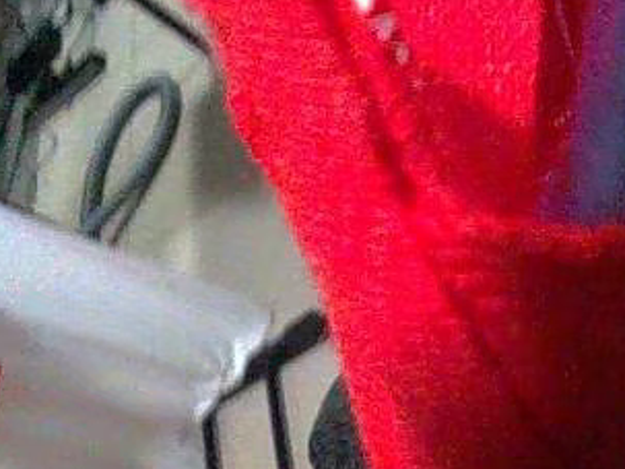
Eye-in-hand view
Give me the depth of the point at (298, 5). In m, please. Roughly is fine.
0.05m from the camera.
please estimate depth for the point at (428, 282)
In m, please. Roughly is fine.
I'd say 0.05m.
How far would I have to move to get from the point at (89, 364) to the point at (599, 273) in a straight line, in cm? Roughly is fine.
Roughly 101cm in a straight line.
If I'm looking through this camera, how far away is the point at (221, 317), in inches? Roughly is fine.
About 44in.
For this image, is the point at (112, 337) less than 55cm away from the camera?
No.
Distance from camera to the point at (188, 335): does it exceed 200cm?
No.
